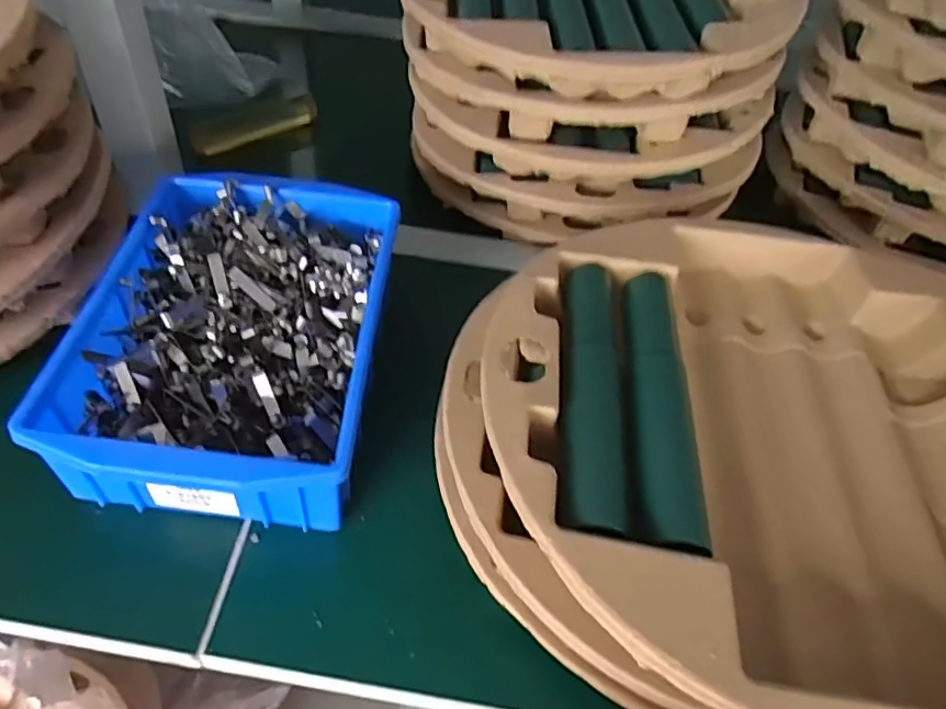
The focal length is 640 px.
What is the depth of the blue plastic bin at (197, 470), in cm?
42.6
